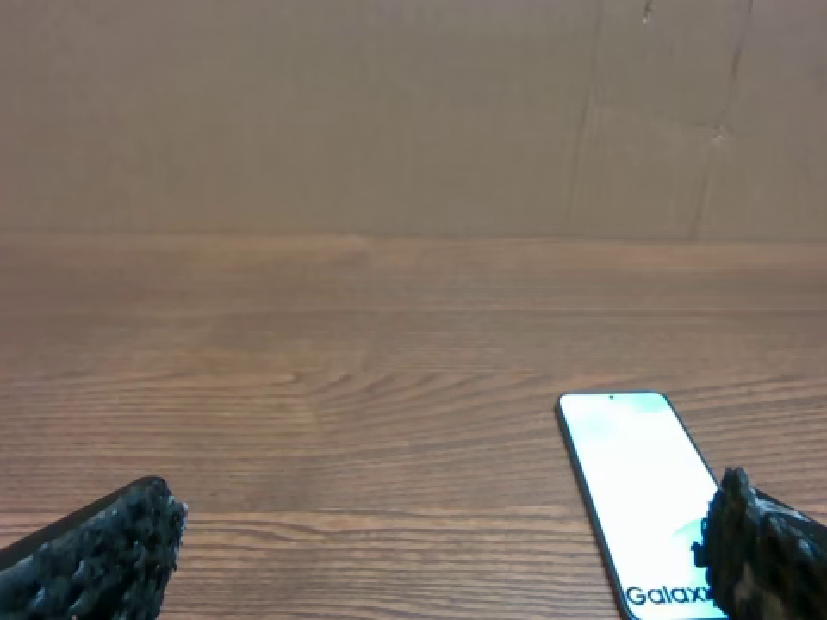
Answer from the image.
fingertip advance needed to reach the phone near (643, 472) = 17 centimetres
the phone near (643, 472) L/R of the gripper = right
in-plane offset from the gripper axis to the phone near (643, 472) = 11 centimetres to the right, 15 centimetres down
